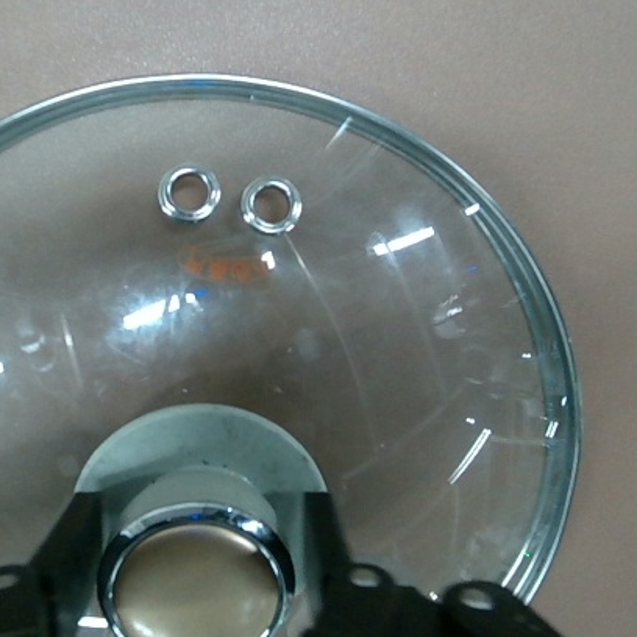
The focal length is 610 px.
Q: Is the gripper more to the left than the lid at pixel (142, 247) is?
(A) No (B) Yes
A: A
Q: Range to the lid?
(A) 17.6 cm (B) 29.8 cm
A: A
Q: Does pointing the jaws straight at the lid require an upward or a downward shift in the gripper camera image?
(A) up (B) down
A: A
